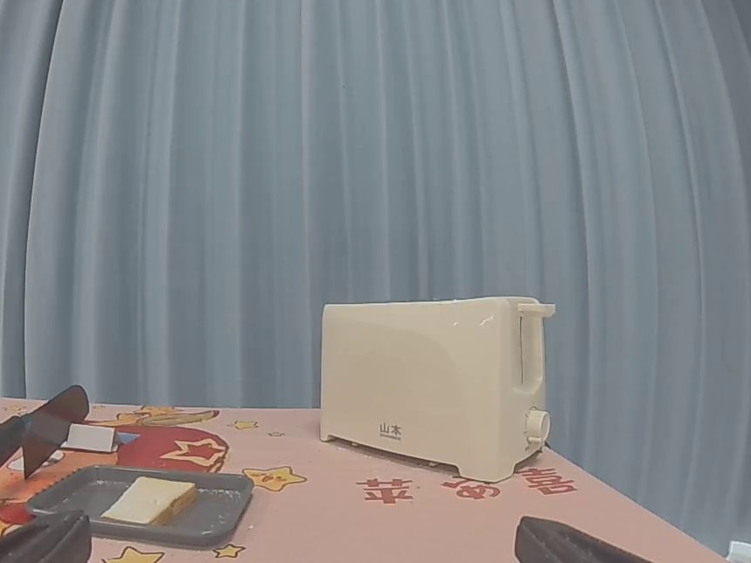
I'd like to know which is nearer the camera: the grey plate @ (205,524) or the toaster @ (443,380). grey plate
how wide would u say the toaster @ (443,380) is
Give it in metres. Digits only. 0.147
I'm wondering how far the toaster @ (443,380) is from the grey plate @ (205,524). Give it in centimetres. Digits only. 23.3
